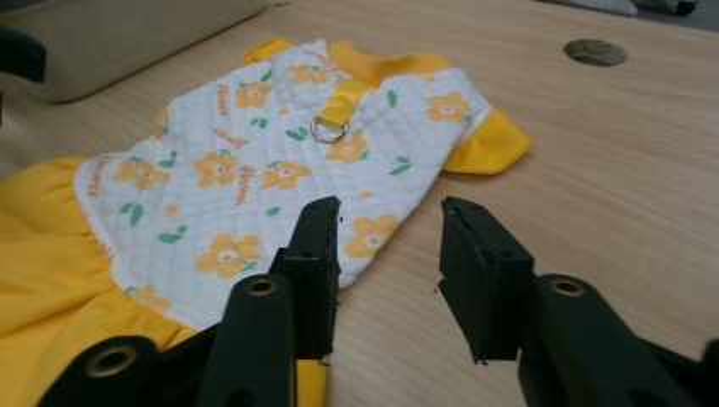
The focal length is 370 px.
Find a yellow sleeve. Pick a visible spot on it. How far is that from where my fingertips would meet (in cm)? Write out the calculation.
Where the fingertips would meet: pixel (388, 224), depth ≈ 11.2 cm
Yellow sleeve: pixel (497, 143), depth ≈ 22.7 cm
Ahead = object depth - fingertip depth = 22.7 - 11.2 = 11.5 cm
Right of the fingertips ≈ 7.7 cm
Down from the fingertips ≈ -4.3 cm
Distance = √(ahead² + right² + down²) = √(11.5² + 7.7² + (-4.3)²) = 14.5 cm
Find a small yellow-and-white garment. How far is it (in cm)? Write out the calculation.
Position in the image: (194, 199)
Edges: (124, 289), (445, 61)
Size in pixels = √((445 - 124)² + (289 - 61)²) = 394 px
True size ≈ 24.1 cm
Depth = focal length × true size / size in pixels = 370 × 24.1 / 394 = 22.6 cm
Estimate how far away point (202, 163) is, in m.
0.230
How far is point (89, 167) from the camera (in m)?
0.218
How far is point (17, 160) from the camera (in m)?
0.263
